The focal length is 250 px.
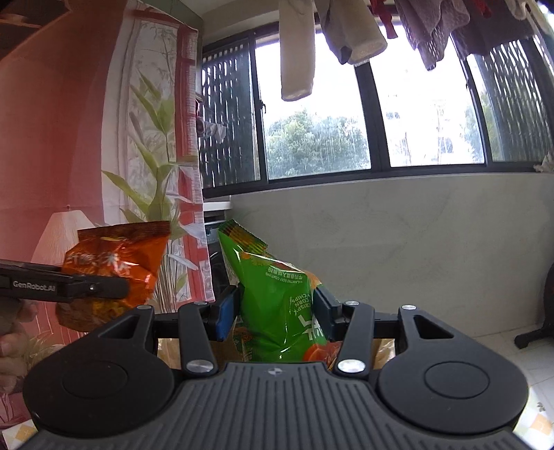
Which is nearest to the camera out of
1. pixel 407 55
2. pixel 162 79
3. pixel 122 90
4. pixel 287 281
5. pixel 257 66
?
pixel 287 281

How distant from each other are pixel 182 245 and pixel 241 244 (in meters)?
0.716

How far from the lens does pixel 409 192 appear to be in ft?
4.038

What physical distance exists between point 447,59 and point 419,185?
3.142 feet

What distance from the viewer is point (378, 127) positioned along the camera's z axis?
1379 mm

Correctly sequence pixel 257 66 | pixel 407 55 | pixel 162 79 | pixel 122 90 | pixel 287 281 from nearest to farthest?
pixel 287 281
pixel 122 90
pixel 162 79
pixel 407 55
pixel 257 66

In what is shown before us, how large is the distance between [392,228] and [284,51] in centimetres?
108.9

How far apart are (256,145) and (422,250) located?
1.217 m

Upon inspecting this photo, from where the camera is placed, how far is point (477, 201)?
1089mm

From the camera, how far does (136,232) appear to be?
0.231 meters

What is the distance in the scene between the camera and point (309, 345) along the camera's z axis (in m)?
0.110

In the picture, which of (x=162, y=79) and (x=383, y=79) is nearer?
(x=162, y=79)

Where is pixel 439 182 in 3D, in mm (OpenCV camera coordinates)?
(881, -251, 1164)

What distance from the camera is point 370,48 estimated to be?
69.7 cm

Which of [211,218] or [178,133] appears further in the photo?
[211,218]

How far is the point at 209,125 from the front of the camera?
1.575 meters

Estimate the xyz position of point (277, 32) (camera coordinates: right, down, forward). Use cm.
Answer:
(1.4, -145.0, 149.9)

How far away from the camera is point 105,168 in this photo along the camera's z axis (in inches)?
21.38

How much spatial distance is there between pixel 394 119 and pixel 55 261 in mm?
1689

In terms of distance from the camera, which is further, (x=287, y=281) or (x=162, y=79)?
(x=162, y=79)

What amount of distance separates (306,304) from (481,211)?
1.488m

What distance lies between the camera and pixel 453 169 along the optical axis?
4.004 feet

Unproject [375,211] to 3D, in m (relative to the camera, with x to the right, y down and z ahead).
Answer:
(0.532, -0.095, 1.304)
